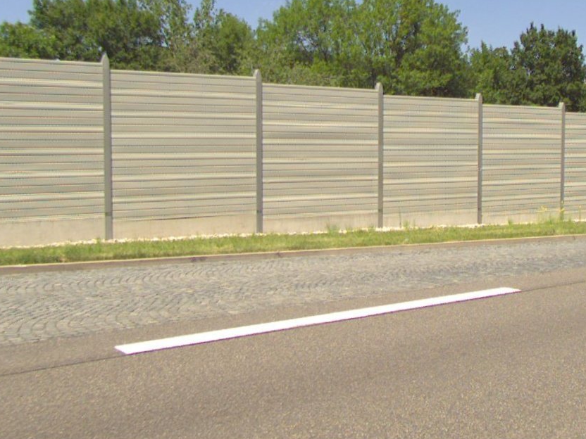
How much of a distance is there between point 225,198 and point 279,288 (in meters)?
8.70

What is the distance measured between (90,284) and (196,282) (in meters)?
1.46

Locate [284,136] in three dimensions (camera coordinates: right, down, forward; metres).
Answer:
(-0.22, -2.19, 18.92)

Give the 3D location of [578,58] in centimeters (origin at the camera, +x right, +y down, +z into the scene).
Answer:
(2561, -1389, 6102)

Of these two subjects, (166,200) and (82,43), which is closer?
(166,200)

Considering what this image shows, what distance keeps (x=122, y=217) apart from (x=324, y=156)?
5833mm

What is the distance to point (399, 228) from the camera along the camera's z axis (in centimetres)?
1938

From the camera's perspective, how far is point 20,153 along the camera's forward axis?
1579 cm

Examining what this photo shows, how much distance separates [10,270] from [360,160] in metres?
11.3

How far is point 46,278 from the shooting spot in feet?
34.5

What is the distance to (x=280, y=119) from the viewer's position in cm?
1882

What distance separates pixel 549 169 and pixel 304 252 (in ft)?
44.7

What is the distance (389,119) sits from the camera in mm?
20570

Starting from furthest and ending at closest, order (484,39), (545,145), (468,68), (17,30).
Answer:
(484,39) → (468,68) → (17,30) → (545,145)

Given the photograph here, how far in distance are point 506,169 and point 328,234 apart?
8.90 m

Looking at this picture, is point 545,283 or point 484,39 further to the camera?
point 484,39

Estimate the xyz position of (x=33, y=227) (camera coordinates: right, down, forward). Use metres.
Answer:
(-5.83, 0.15, 16.07)

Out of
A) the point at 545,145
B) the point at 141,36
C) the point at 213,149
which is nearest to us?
the point at 213,149

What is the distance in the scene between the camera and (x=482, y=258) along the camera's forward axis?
44.3ft

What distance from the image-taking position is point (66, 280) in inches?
412

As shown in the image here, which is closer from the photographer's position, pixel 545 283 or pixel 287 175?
pixel 545 283

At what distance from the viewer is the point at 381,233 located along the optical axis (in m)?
17.4

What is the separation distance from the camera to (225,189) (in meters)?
18.2
